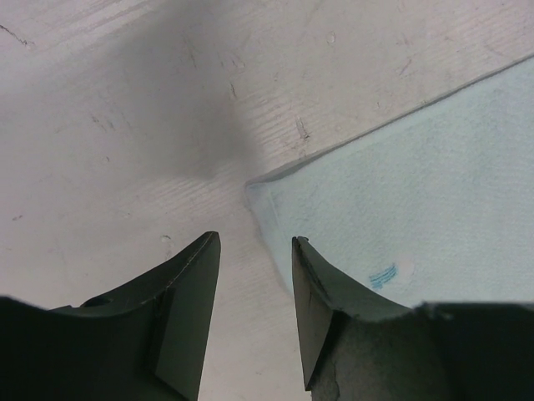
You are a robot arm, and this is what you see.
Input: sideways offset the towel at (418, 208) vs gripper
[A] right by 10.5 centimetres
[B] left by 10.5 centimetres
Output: A
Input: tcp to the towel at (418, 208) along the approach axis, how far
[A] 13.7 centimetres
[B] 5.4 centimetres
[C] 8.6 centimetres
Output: B
